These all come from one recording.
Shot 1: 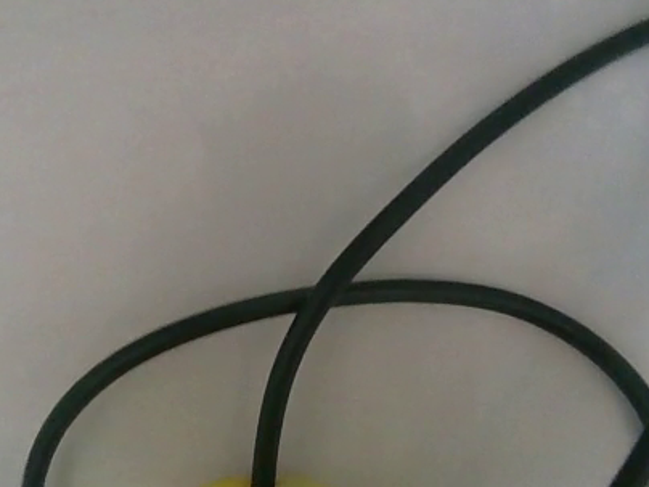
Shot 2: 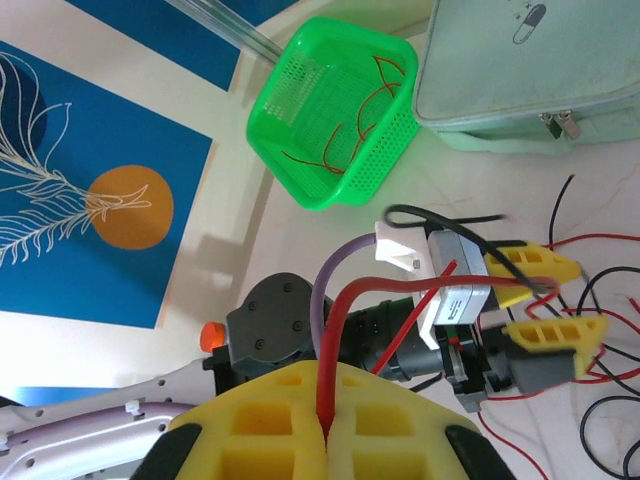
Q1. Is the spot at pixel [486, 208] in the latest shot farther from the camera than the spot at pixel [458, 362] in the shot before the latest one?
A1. yes

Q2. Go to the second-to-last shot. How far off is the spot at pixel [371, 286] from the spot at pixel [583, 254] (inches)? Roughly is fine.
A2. 1

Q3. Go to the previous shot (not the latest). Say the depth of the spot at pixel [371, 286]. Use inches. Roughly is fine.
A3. 3

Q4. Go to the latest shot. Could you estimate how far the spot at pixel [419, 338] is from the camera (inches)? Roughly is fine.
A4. 10

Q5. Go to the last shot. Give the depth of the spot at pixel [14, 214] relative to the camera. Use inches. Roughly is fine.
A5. 25

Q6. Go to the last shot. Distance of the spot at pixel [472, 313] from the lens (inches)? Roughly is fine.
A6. 9

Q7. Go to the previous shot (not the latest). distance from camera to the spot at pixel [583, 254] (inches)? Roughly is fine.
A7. 4

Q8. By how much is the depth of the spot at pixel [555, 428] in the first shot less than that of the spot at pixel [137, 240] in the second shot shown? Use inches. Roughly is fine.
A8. 26

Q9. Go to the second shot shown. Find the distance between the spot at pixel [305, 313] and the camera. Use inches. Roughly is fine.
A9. 9

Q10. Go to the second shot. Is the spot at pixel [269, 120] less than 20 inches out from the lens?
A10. no

